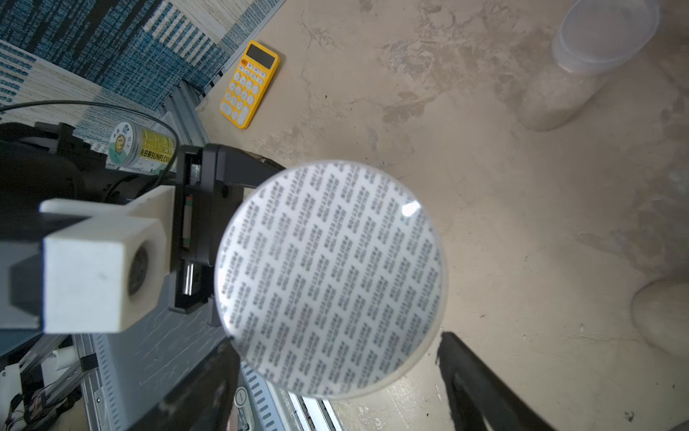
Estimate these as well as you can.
how far is the round grey-printed lid at (331, 286) in front of gripper along the direction its pointing
In centimeters, please. -> around 0.5 cm
What vertical offset, in the gripper frame, lies between the round grey-printed lid at (331, 286) and the gripper's approach axis (centimeters)? -> up 2.6 cm
